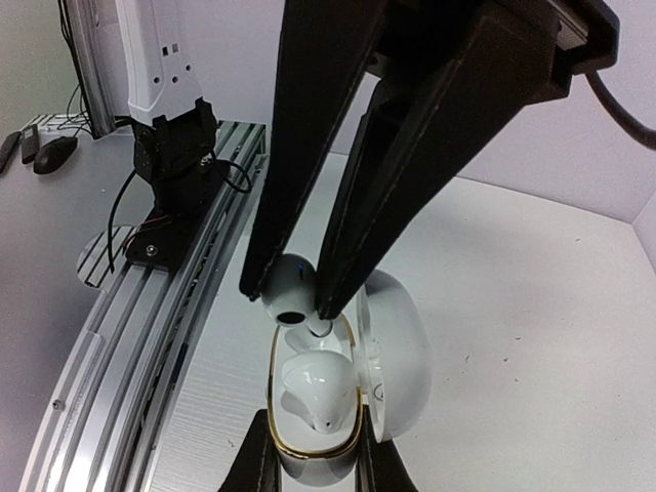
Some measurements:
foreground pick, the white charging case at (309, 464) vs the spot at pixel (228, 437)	white charging case at (309, 464)
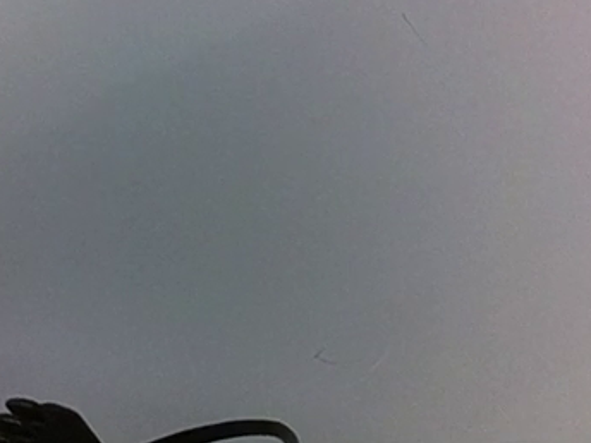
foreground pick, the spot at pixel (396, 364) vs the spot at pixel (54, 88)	spot at pixel (54, 88)
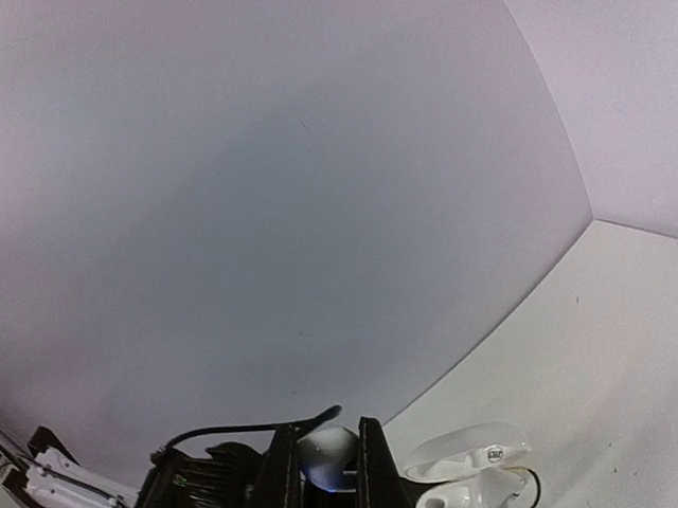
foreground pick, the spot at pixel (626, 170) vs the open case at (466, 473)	open case at (466, 473)
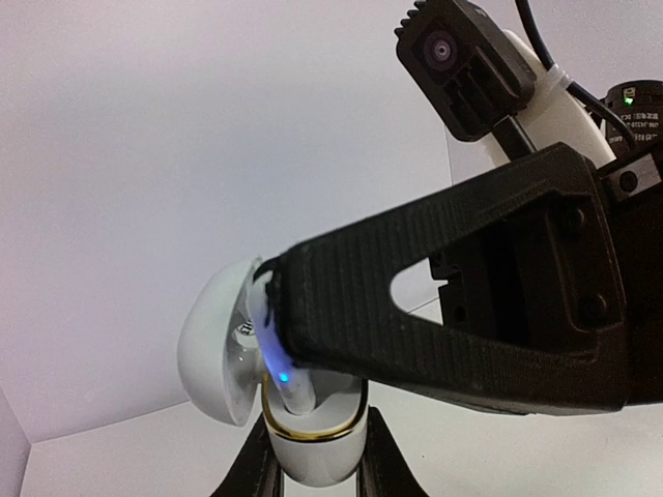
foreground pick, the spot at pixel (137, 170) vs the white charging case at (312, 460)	white charging case at (312, 460)
